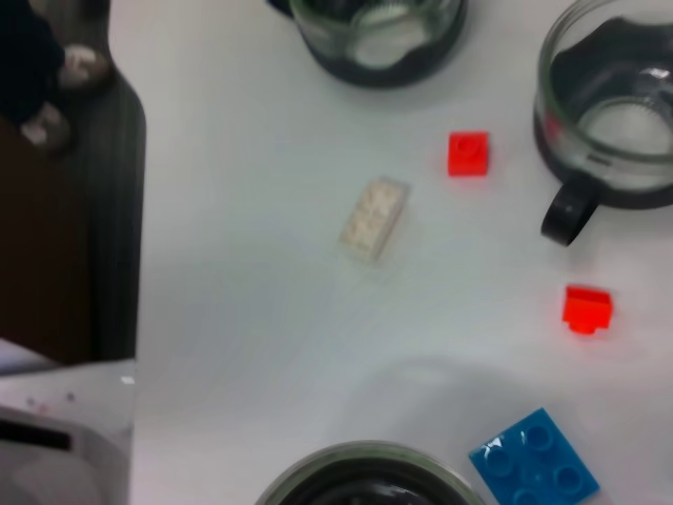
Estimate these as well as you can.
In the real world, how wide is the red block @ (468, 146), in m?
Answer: 0.016 m.
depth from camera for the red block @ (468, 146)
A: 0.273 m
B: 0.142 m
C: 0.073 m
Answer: A: 0.273 m
